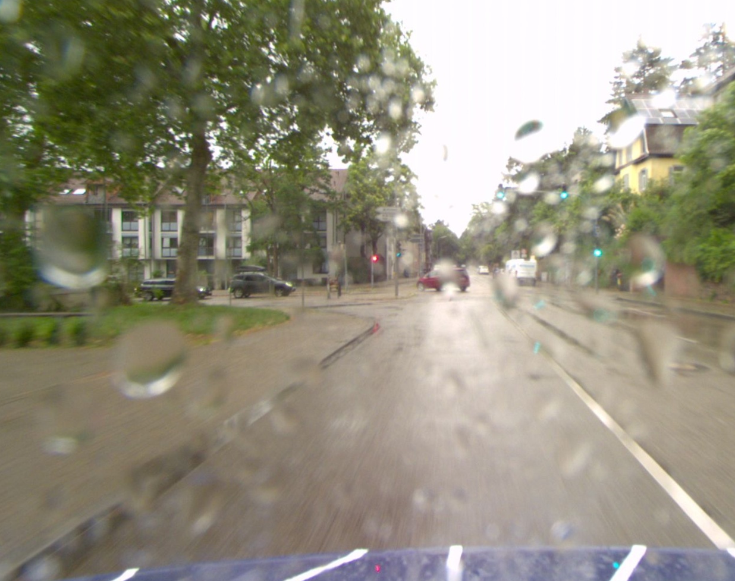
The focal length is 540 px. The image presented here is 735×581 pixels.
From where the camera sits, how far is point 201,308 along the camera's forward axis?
1840 centimetres

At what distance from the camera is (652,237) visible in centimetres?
2831

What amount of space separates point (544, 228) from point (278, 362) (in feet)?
154

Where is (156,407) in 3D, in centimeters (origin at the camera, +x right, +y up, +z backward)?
(-238, -136, -694)

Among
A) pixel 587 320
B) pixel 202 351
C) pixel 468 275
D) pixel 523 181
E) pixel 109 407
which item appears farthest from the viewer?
pixel 523 181

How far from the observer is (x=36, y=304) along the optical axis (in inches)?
815

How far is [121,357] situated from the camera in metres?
10.7

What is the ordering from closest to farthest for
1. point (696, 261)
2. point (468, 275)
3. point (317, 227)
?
point (696, 261) → point (468, 275) → point (317, 227)

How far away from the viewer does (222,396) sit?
298 inches

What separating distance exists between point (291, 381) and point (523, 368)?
139 inches

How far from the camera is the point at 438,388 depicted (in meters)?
7.40

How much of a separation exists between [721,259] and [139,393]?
19572 millimetres

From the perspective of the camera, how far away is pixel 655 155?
43.9 meters

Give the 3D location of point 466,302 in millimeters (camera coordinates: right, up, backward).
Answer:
(4609, -549, -23734)

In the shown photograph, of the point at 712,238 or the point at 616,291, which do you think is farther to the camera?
the point at 616,291

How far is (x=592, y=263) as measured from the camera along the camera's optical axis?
1469 inches

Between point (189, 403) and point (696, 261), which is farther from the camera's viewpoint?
point (696, 261)

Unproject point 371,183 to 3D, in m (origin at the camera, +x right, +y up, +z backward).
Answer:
(1.00, 10.76, -54.70)

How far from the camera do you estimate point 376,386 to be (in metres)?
7.74

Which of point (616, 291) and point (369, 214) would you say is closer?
point (616, 291)

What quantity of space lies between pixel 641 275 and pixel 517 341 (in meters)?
20.7

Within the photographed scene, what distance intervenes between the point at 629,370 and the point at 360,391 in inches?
158

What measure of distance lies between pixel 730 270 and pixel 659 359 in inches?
496
